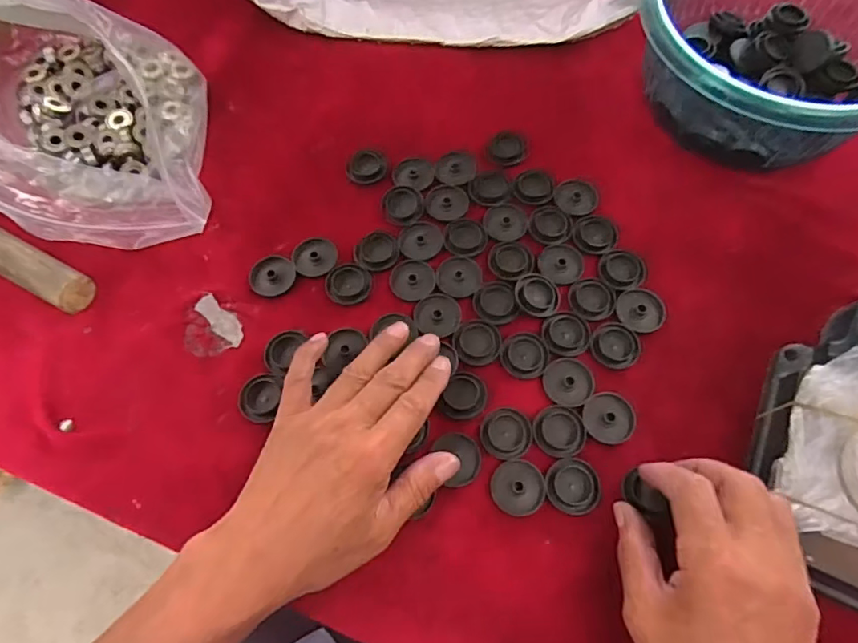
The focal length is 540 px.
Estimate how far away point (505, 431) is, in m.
0.343
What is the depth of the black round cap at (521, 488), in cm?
33.3
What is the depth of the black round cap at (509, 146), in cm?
43.5
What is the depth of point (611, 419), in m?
0.348
